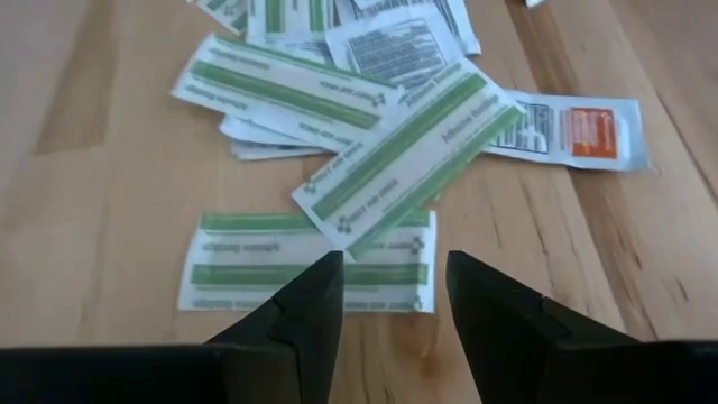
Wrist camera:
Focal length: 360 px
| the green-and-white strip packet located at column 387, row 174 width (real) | 1.2 inches |
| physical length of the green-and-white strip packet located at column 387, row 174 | 3.6 inches |
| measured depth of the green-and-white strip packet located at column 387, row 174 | 5.3 inches |
